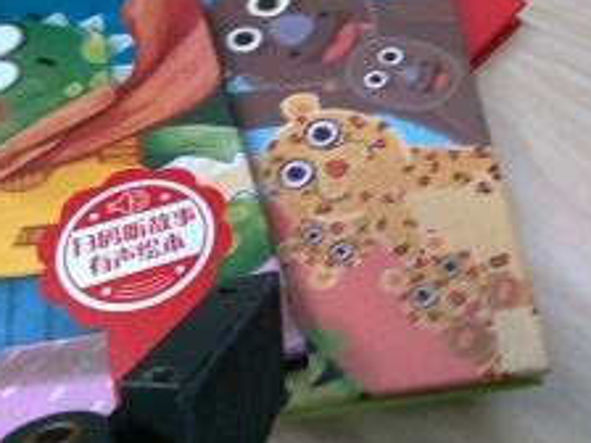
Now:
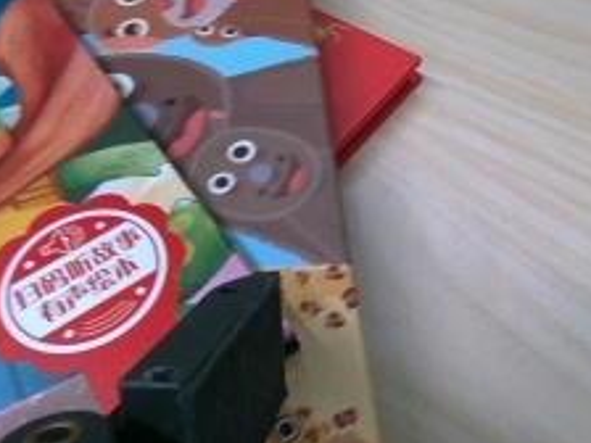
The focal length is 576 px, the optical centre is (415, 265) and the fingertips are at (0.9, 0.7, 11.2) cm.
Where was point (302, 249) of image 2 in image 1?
[450, 134]
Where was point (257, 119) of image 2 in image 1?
[401, 32]
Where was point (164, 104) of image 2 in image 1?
[318, 15]
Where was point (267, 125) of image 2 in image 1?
[411, 36]
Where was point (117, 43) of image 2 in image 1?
out of view
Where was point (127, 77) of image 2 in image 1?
out of view
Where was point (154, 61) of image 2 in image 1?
out of view
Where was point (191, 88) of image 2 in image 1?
[340, 4]
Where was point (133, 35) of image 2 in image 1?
out of view
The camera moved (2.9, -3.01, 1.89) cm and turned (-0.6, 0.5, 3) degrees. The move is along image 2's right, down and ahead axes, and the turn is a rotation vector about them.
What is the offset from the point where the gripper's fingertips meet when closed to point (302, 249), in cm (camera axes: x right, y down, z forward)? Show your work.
In image 1: (450, 134)
Lens distortion: small
With the camera's turn undone = (450, 134) rotated by (0.6, -0.5, -3) degrees = (438, 126)
Disparity in x = 438 - 302 = 136 px
Pixels from centre = 438 - 415 = 23 px
Depth = (focal length × move right - pixels from centre × move ahead) / disparity = (576 × 2.9 - 23 × 1.89) / 136 = (1670.4 - 43.47) / 136 = 1626.93 / 136 = 12.0 cm
Right of the camera = (x - centre x) × depth / focal length = (302 - 415) × 12.0 / 576 = -2.4 cm
Down from the camera = (y - centre y) × depth / focal length = (249 - 265) × 12.0 / 576 = -0.3 cm
Offset = (right, down, depth) - fingertips = (-2.4, -0.3, 12.0) - (0.9, 0.7, 11.2) = (-3.3, -1.0, 0.8) cm
Between the fingers? maybe
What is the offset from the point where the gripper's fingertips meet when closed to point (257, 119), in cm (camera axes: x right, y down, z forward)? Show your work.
In image 1: (401, 32)
Lens distortion: small
With the camera's turn undone = (401, 32) rotated by (0.6, -0.5, -3) degrees = (384, 26)
Disparity in x = 384 - 257 = 127 px
Pixels from centre = 384 - 415 = -31 px
Depth = (focal length × move right - pixels from centre × move ahead) / disparity = (576 × 2.9 - (-31) × 1.89) / 127 = (1670.4 - (-58.59)) / 127 = 1728.99 / 127 = 13.6 cm
Right of the camera = (x - centre x) × depth / focal length = (257 - 415) × 13.6 / 576 = -3.7 cm
Down from the camera = (y - centre y) × depth / focal length = (119 - 265) × 13.6 / 576 = -3.4 cm
Offset = (right, down, depth) - fingertips = (-3.7, -3.4, 13.6) - (0.9, 0.7, 11.2) = (-4.6, -4.1, 2.4) cm
Between the fingers? no
